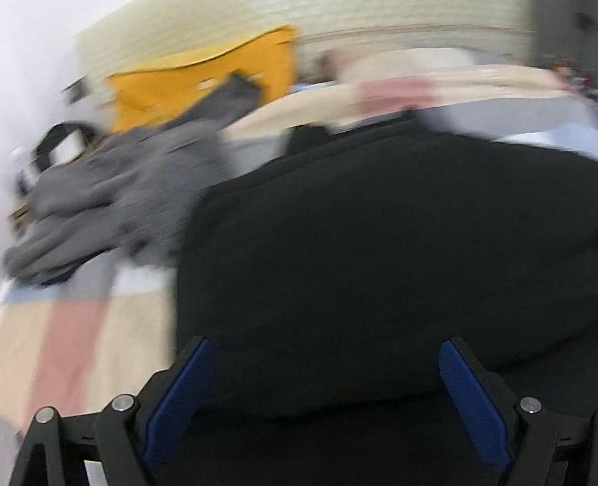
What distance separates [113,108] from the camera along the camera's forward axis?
0.932m

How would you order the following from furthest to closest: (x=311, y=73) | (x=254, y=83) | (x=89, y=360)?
(x=311, y=73)
(x=254, y=83)
(x=89, y=360)

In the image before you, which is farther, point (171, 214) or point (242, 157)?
point (242, 157)

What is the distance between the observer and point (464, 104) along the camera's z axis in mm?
540

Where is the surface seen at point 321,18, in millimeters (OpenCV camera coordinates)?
(54, -723, 805)

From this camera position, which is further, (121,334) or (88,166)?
(88,166)

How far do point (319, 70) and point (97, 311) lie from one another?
92.7 centimetres

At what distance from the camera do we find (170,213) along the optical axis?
15.16 inches

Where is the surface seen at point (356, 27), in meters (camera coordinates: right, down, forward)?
(0.170, -0.708, 0.821)

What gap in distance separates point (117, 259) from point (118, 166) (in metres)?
0.253

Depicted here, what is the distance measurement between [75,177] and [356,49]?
2.755 feet

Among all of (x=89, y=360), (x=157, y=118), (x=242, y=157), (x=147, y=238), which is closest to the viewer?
(x=89, y=360)

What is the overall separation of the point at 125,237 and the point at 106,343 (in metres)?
0.154

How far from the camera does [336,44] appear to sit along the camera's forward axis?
85.6 centimetres

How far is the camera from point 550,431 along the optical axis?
49 mm

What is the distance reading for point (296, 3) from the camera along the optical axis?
0.770 m

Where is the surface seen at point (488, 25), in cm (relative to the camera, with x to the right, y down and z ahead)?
(66.1, -80.8, 75.8)

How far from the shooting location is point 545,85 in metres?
0.563

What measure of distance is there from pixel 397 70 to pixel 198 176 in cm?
57.6

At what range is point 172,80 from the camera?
799mm

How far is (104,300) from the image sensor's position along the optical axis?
387 millimetres

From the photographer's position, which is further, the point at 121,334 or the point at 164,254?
the point at 164,254

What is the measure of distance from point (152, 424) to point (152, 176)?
0.418 meters
